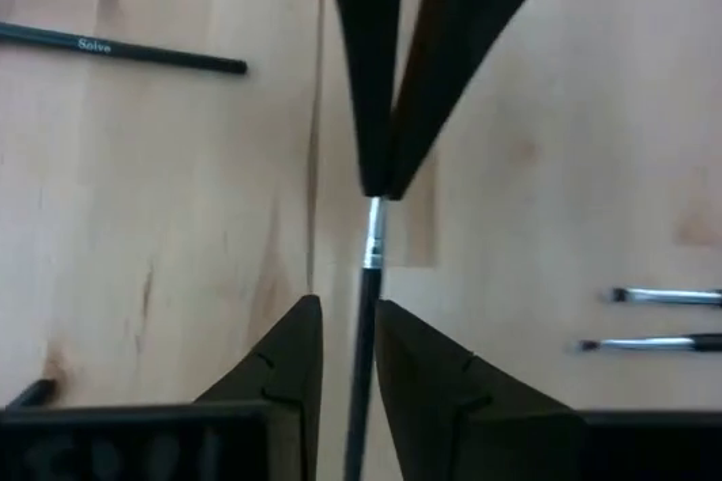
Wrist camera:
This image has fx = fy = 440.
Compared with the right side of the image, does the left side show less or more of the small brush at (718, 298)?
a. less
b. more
a. less
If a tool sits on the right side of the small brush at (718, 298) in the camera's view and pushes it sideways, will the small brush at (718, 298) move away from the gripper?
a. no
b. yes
a. no
